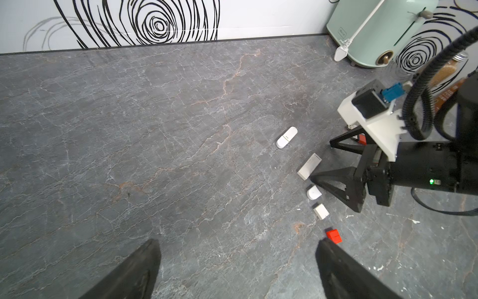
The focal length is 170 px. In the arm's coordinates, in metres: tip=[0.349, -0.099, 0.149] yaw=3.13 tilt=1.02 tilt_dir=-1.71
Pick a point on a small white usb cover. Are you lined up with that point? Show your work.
Small white usb cover: pixel (289, 134)
Going straight down, the gripper lands at: (215, 252)
Error right in the image ≈ 0.132 m
Error up in the image ≈ 0.187 m
Image right, in the arm's axes = (cos(yaw), sin(yaw)) = (cos(3.13), sin(3.13)) = (-1.000, 0.012)
Image up, in the arm's axes = (-sin(yaw), cos(yaw)) = (-0.012, -1.000)
Move = error right × image right + error up × image up = 0.132 × (-1.000, 0.012) + 0.187 × (-0.012, -1.000) = (-0.134, -0.185) m
New position = tip + move = (0.349, -0.099) + (-0.134, -0.185) = (0.215, -0.284) m
Length of the move = √((-0.134)² + (-0.185)²) = 0.228 m
Lined up (within 0.02 m)? 0.228 ≥ 0.02, so no
